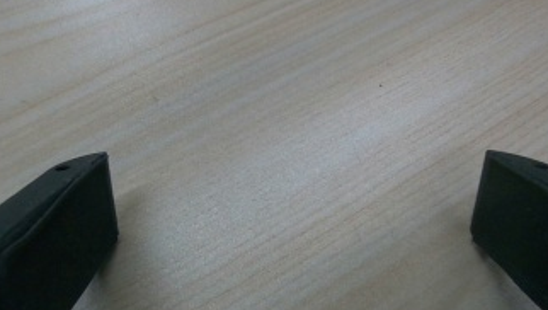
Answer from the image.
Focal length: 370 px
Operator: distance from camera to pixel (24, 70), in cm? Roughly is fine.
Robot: 12
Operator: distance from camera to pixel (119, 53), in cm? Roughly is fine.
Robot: 12
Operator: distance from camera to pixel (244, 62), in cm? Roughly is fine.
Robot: 12
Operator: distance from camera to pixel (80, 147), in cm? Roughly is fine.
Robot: 11
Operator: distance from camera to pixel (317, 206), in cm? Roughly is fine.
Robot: 10
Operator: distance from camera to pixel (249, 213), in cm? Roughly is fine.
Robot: 10
